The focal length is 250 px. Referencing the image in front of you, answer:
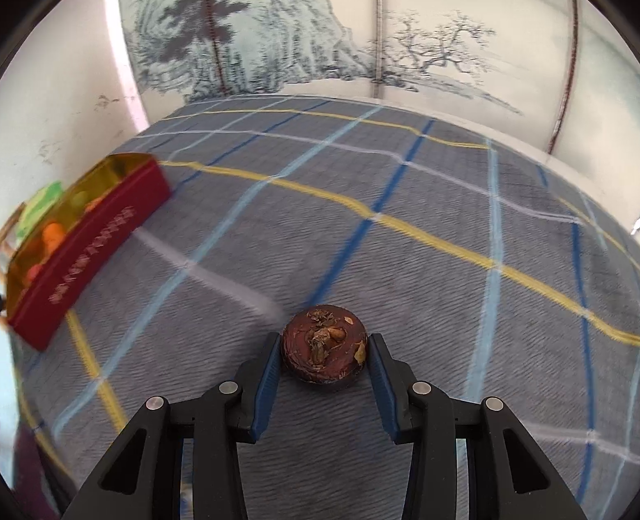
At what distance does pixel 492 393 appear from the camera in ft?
0.330

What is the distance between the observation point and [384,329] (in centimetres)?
13.2

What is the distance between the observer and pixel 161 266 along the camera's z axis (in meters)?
0.172

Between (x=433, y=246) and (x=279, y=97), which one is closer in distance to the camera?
(x=433, y=246)

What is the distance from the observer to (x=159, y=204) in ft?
0.743

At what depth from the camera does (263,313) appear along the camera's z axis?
14.2 centimetres

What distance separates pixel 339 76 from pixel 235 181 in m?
0.539

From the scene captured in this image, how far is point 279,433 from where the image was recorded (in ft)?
0.323

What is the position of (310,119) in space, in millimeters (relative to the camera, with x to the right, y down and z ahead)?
(-16, -225, 360)

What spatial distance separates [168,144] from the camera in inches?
14.33

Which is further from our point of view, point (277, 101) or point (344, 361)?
point (277, 101)

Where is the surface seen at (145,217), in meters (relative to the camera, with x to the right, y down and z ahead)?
(-0.180, -0.046, 0.214)

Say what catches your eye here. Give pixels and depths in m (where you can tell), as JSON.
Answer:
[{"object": "dark brown round fruit", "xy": [323, 348], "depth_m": 0.106}, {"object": "tin", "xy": [88, 250]}]

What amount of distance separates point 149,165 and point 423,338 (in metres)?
0.276

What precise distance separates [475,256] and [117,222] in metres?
0.312

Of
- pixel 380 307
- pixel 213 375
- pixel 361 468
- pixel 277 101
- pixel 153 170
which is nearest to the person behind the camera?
pixel 361 468

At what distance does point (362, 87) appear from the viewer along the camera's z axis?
1.835ft

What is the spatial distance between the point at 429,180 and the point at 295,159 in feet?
0.474
